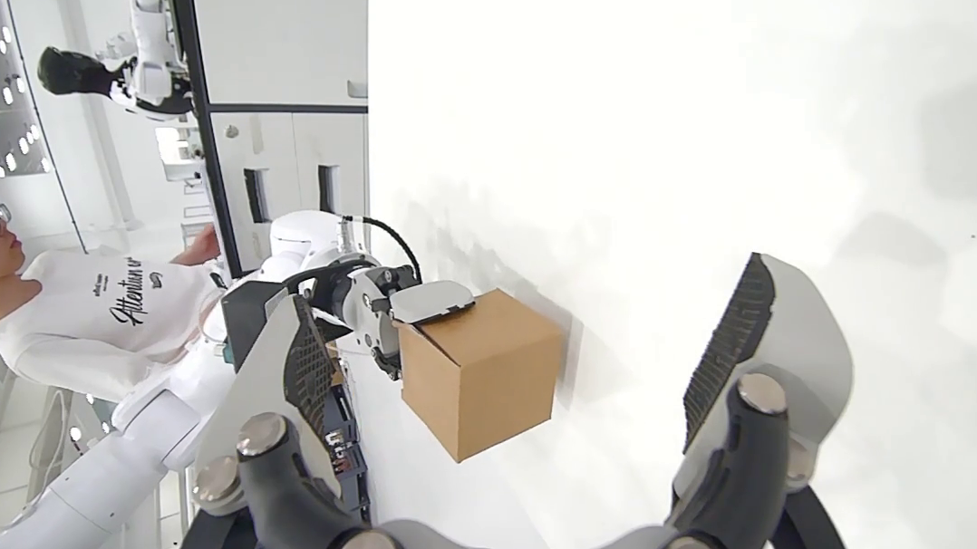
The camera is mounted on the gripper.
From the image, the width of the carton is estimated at 0.095 m.
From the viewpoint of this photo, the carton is 0.271 m away.
